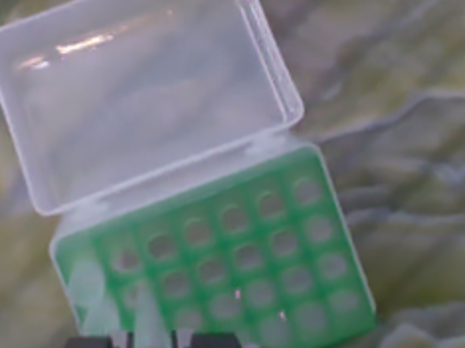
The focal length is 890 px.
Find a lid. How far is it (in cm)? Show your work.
Pixel: (137, 76)
Edge pixels: (10, 129), (269, 29)
Size in pixels = √((269 - 10)² + (129 - 29)²) = 278 px
Physical size ≈ 15.5 cm
Distance = focal length · physical size / size in pixels = 890 · 15.5 / 278 = 49.6 cm
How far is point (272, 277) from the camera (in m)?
0.388
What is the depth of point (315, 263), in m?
0.388
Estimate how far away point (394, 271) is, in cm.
53.7
